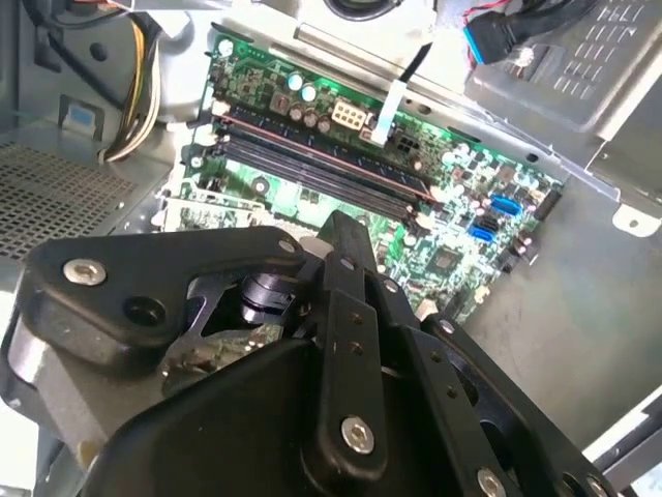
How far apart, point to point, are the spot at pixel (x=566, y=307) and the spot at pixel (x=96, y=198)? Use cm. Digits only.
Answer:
27.9
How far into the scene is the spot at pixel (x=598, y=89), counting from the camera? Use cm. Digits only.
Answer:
14.0
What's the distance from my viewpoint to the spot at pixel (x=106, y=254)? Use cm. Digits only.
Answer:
7.5
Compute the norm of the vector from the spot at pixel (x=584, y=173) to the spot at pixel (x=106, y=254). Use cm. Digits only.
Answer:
15.0
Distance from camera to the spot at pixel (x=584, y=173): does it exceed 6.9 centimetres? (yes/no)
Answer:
Yes.
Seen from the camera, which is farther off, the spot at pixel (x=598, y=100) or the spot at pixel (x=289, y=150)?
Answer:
spot at pixel (x=289, y=150)
